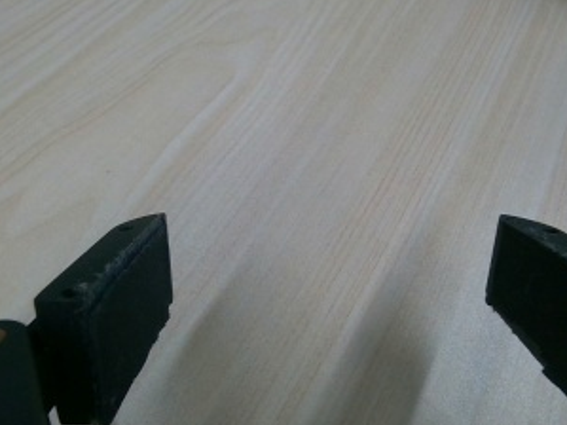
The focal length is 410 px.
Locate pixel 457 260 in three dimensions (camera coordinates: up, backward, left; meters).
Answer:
(-0.016, -0.132, -0.057)

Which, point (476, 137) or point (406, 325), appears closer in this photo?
point (406, 325)

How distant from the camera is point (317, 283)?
0.415 ft

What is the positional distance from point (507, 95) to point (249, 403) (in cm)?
15.4

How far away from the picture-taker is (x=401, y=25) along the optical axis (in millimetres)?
186

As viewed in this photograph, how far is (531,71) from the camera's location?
0.175m

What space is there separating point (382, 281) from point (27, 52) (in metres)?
0.165

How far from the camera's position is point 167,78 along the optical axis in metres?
0.163

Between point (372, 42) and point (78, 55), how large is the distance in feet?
0.404

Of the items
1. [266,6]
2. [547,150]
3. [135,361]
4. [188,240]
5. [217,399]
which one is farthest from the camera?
[266,6]

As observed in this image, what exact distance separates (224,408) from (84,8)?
0.175m

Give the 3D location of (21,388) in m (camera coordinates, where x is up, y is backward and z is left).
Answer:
(-0.022, -0.053, 0.033)

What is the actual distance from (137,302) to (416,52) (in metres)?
0.157

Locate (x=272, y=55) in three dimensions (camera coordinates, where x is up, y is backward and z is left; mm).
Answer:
(65, -172, 5)

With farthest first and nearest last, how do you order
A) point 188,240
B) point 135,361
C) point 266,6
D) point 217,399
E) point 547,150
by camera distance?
point 266,6 → point 547,150 → point 188,240 → point 217,399 → point 135,361

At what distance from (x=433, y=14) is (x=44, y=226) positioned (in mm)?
186

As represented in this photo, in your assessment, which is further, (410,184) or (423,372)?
(410,184)

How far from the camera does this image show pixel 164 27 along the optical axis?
0.177 metres

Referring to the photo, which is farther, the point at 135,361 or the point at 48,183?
the point at 48,183

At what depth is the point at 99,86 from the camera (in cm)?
16.0

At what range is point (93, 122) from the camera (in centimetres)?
15.2

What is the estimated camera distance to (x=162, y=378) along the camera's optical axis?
113 mm

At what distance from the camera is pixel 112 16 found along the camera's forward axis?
180mm
